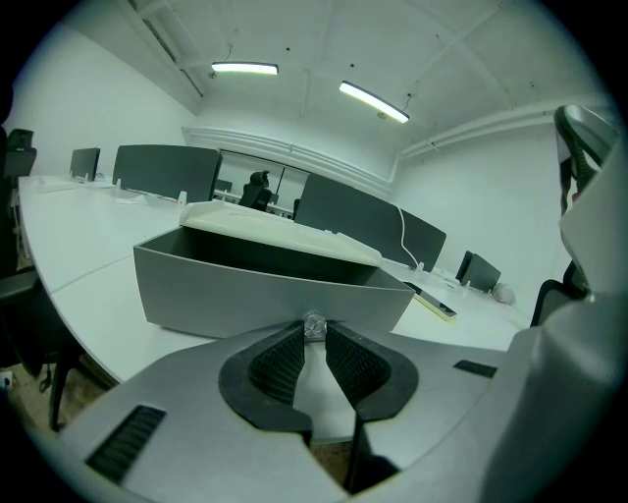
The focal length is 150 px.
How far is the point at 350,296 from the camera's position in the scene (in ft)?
0.389

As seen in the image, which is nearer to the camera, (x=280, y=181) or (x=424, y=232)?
(x=424, y=232)

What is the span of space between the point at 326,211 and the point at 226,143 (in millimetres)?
3850

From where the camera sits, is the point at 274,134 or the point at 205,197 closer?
the point at 205,197

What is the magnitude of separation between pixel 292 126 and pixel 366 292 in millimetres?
3784

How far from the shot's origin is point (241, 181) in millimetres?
3345

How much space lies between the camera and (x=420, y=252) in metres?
0.651

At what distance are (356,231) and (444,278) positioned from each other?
702 mm

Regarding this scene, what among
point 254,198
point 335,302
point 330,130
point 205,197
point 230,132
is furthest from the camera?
point 330,130

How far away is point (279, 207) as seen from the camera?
3.006 m

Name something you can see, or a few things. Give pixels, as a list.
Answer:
- small clear glossy knob (312, 325)

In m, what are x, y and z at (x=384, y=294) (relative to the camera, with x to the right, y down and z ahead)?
(0.067, 0.042, 0.128)

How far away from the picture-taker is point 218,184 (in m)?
3.047

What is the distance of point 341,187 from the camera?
1.779 feet

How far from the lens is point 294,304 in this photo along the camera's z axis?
0.108m

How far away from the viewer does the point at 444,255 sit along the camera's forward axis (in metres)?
1.777

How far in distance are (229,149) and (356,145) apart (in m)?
3.073

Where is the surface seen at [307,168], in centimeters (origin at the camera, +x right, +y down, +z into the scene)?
(-12.5, -193.6, 326.0)
